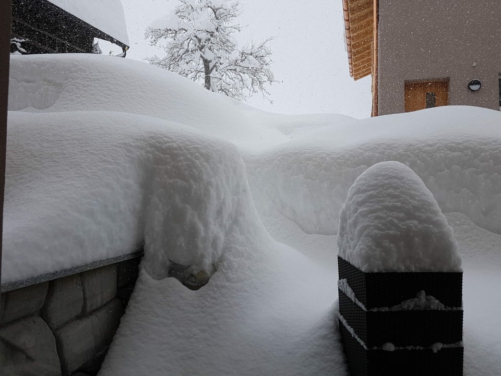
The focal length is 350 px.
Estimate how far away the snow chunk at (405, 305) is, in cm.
151.2
